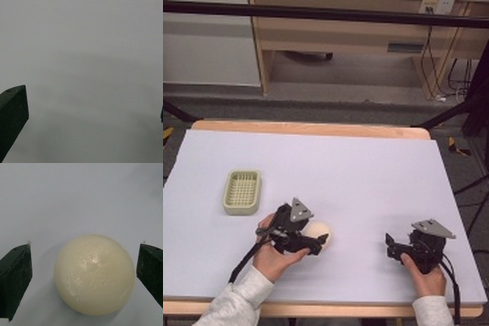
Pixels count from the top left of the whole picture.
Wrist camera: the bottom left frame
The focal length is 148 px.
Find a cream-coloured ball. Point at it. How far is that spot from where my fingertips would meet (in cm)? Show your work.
Where the fingertips would meet: pixel (82, 252), depth ≈ 11.2 cm
Cream-coloured ball: pixel (94, 274), depth ≈ 11.0 cm
Ahead = object depth - fingertip depth = 11.0 - 11.2 = -0.2 cm
Right of the fingertips ≈ 0.8 cm
Down from the fingertips ≈ 1.6 cm
Distance = sqrt(ahead^2 + right^2 + down^2) = sqrt((-0.2)^2 + 0.8^2 + 1.6^2) = 1.8 cm
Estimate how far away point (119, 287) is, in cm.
10.8
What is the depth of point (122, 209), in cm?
19.3
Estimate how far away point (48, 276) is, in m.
0.145
